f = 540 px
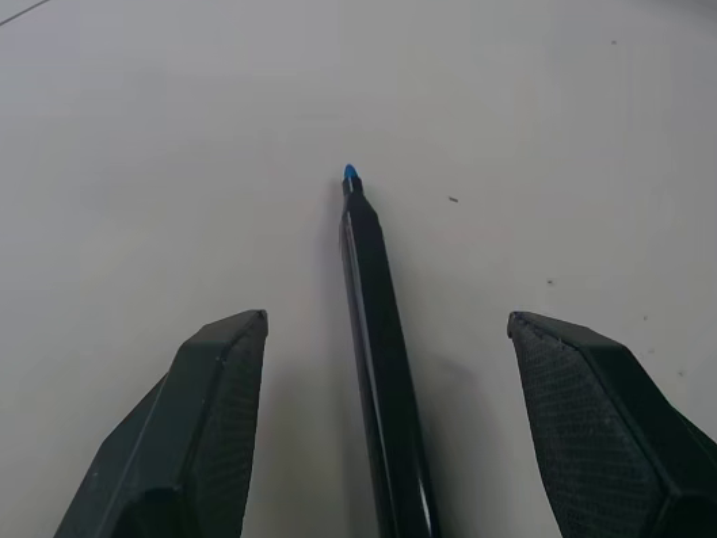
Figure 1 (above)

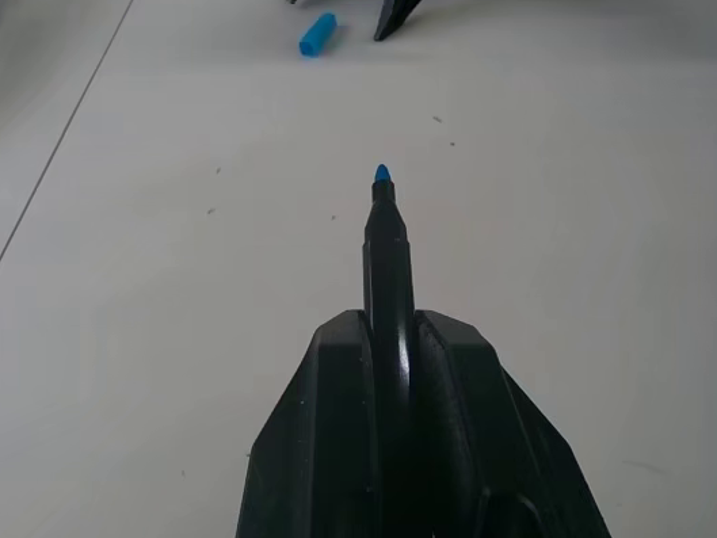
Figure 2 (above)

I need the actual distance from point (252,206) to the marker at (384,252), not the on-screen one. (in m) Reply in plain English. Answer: Straight-line distance, point (252,206) to the marker at (384,252): 0.171 meters.
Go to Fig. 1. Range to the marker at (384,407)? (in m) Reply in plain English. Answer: Looking through the camera, the marker at (384,407) is about 0.098 meters away.
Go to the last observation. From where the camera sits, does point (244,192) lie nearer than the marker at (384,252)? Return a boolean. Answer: false
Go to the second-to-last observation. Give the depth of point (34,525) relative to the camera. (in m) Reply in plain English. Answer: The z-distance from the camera to point (34,525) is 0.082 meters.
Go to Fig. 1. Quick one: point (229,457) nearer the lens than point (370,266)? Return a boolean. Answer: true
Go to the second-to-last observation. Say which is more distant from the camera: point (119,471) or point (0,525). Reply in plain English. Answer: As for point (119,471) and point (0,525), the farther away is point (0,525).
